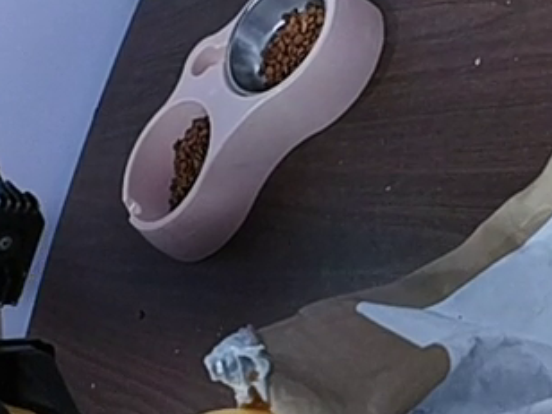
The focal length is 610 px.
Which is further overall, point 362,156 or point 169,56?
point 169,56

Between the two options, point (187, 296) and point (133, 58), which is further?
point (133, 58)

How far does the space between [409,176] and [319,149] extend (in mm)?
96

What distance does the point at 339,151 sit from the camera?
0.481m

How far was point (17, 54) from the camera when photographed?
80.9 cm

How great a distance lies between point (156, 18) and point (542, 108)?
59.5cm

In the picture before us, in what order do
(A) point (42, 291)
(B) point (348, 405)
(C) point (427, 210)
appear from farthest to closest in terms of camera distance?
(A) point (42, 291)
(C) point (427, 210)
(B) point (348, 405)

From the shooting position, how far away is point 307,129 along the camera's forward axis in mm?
503

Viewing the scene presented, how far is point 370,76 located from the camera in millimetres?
483

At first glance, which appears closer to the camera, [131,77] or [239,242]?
[239,242]

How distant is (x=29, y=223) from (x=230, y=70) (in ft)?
1.063

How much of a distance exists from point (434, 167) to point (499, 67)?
0.085 meters

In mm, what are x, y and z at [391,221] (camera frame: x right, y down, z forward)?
(81, 11, 423)

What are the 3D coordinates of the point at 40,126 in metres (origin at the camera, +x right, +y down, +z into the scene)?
(-0.344, -0.109, 0.836)

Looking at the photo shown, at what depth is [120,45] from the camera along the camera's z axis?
33.94 inches

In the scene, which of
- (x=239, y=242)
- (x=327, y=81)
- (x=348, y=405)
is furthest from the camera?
(x=239, y=242)

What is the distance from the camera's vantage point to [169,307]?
56.4 centimetres

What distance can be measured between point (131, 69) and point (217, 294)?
0.411 meters

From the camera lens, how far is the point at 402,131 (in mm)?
443

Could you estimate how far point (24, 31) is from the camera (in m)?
0.815

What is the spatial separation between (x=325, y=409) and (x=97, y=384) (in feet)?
1.897

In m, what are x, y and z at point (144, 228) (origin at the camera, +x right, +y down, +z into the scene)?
(-0.119, 0.021, 0.546)

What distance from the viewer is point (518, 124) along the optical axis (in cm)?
37.4
